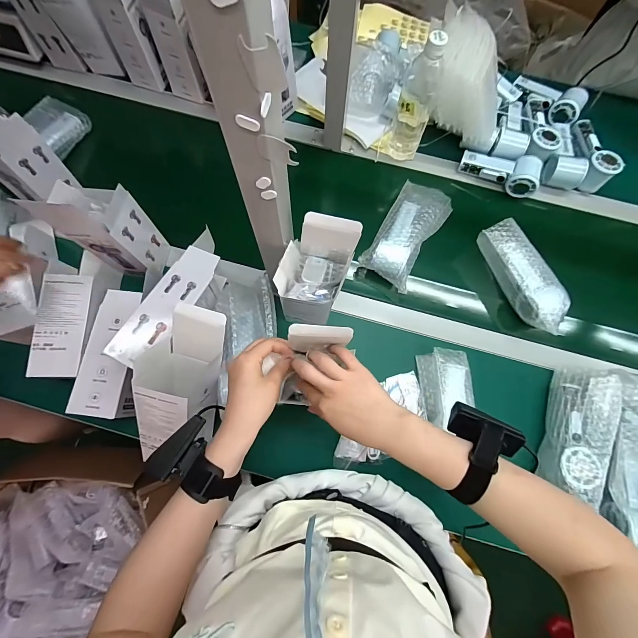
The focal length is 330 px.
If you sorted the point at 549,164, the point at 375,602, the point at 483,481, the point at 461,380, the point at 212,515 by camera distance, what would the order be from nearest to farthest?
the point at 375,602
the point at 483,481
the point at 212,515
the point at 461,380
the point at 549,164

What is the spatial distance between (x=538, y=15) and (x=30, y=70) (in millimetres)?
1855

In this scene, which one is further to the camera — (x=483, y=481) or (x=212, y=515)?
(x=212, y=515)

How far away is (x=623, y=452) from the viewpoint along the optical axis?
498 mm

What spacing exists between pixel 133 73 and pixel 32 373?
63.9 centimetres

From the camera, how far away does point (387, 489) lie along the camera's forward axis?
1.554 ft

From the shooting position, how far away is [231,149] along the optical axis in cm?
27.2

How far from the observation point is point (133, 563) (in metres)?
0.30

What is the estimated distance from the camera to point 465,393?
20.47 inches

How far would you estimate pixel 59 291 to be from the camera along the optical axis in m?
0.52

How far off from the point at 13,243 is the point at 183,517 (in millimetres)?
404

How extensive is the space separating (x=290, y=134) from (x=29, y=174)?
47.8 centimetres

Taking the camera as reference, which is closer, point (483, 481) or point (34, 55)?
point (483, 481)

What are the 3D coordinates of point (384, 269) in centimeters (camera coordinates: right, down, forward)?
(11.7, -8.9, 58.6)

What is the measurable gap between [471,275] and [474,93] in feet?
1.08

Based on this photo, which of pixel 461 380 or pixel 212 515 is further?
pixel 461 380

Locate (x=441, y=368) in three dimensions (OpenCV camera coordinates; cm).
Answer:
(19.7, 8.0, 52.6)

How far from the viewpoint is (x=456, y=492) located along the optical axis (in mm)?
318

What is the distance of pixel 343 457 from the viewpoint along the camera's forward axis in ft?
1.72

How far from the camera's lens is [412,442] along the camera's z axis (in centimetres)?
33.5

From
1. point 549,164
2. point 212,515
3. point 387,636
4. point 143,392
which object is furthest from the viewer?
point 549,164

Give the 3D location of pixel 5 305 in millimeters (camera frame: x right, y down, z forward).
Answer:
(-493, -22, 516)

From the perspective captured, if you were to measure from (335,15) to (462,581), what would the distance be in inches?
30.24
